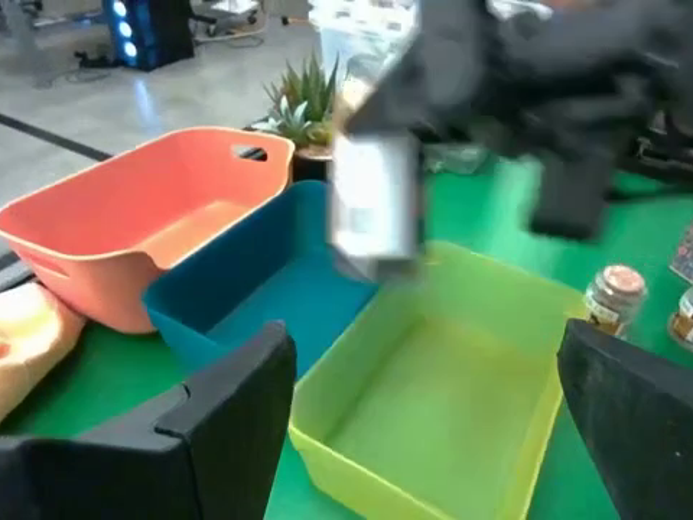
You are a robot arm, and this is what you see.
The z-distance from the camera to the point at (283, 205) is 39.8 centimetres.
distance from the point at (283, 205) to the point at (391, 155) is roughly 16.1 centimetres
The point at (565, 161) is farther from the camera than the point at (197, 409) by 14.3 centimetres.
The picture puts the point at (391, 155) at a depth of 25.7 centimetres.
